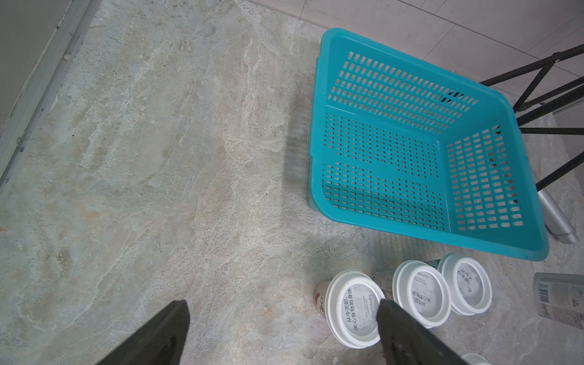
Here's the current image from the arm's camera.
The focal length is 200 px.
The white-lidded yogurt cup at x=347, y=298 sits 0.16 meters from the gripper's fingertips.
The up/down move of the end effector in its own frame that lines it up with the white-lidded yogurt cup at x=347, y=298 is 0.11 meters down.
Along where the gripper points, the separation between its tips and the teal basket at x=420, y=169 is 0.30 meters.
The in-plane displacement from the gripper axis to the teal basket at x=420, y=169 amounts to 0.26 meters to the right and 0.05 meters down.
